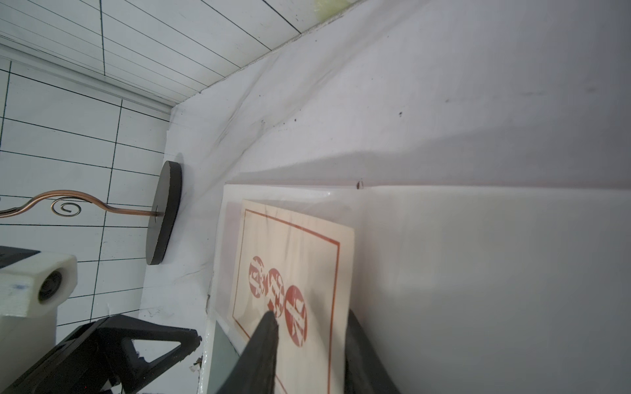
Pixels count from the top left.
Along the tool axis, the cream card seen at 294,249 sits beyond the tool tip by 4.3 cm.
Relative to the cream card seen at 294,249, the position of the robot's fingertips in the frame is lower.
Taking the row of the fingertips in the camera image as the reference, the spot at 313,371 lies below it.
